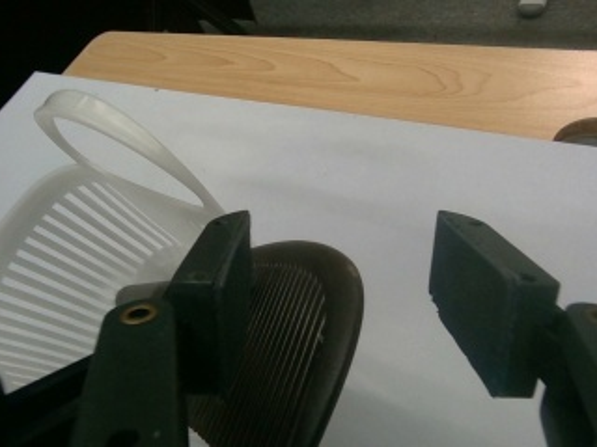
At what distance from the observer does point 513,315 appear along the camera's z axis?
70mm

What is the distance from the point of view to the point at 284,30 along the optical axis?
1.429 metres

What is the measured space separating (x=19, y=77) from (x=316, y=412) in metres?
1.278

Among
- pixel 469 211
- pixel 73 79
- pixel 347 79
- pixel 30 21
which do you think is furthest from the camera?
pixel 30 21

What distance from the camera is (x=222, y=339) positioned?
0.230 feet

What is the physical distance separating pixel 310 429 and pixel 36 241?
0.638ft

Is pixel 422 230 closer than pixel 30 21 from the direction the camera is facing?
Yes

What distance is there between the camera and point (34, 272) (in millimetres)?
205

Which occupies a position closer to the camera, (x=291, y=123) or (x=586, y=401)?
(x=586, y=401)

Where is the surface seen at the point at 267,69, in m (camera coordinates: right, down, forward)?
(-0.028, -0.141, 0.371)

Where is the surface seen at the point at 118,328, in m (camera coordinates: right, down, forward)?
(-0.028, 0.016, 0.064)

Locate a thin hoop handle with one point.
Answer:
(120, 140)

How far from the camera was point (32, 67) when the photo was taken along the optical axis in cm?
106.2

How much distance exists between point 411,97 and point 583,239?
0.515ft

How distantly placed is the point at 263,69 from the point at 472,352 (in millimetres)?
340

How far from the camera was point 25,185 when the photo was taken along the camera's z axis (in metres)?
0.362

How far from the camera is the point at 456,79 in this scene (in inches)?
11.67

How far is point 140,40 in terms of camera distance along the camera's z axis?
0.471 m
